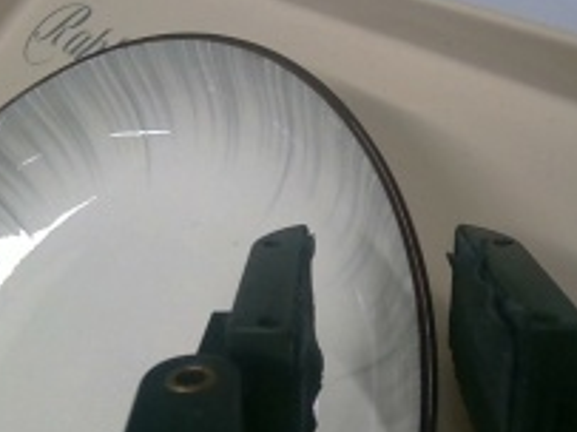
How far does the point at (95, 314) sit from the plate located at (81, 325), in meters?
0.005 metres

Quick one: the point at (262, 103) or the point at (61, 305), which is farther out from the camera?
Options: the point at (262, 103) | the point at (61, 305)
the point at (61, 305)

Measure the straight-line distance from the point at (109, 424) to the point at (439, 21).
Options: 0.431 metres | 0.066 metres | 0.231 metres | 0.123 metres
0.123 metres

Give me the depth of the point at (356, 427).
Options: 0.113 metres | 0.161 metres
0.113 metres

